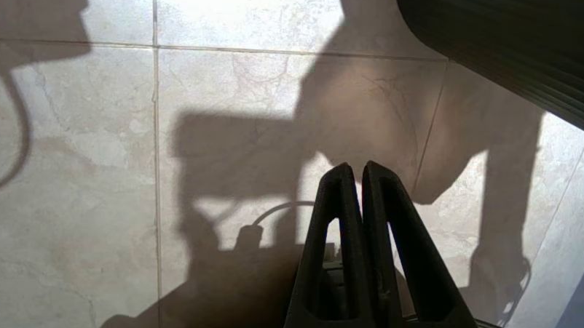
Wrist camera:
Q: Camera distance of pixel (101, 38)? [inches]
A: About 15 in.
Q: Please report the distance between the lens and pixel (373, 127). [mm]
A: About 497 mm.
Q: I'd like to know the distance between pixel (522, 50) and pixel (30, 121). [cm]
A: About 36 cm.
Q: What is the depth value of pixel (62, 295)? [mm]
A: About 459 mm.
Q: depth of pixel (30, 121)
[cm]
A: About 38 cm.
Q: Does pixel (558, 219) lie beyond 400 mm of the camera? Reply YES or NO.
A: YES.
